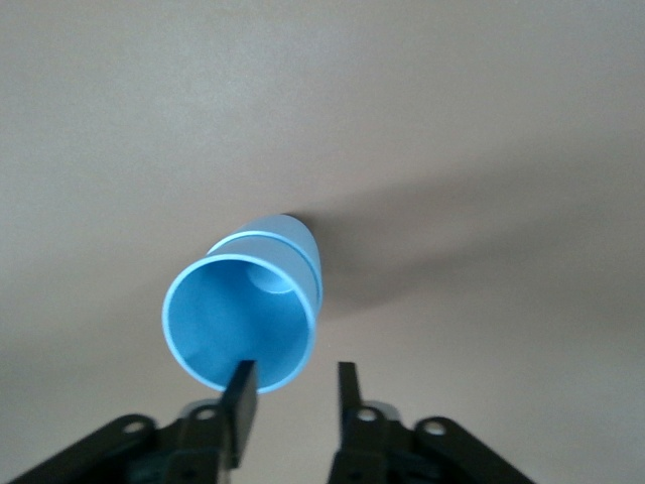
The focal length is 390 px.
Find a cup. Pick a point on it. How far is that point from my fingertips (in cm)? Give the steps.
Where the fingertips would meet: pixel (299, 385), depth ≈ 16.4 cm
Cup: pixel (245, 303), depth ≈ 29.1 cm
Forward = object depth - fingertip depth = 29.1 - 16.4 = 12.7 cm
Right of the fingertips ≈ -4.9 cm
Down from the fingertips ≈ -1.5 cm
Total distance = sqrt(forward^2 + right^2 + down^2) = sqrt(12.7^2 + (-4.9)^2 + (-1.5)^2) = 13.7 cm
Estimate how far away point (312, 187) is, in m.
0.328
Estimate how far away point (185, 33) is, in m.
0.298
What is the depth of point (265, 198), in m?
0.332
